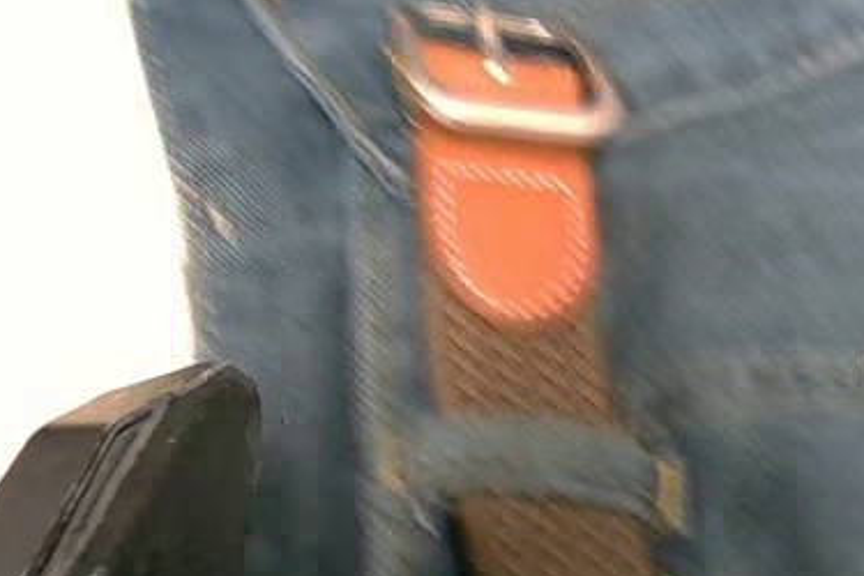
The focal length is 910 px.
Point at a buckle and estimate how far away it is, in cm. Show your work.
Position in the image: (498, 35)
Edges: (391, 59), (616, 91)
Apparent size = sqrt((616 - 391)^2 + (91 - 59)^2) = 227 px
Physical size ≈ 3.7 cm
Distance = focal length * physical size / apparent size = 910 * 3.7 / 227 = 14.8 cm
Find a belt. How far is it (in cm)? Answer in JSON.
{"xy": [510, 104], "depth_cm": 13.8}
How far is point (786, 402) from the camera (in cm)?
13.1
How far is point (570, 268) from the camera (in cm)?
12.9
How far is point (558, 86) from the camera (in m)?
0.144
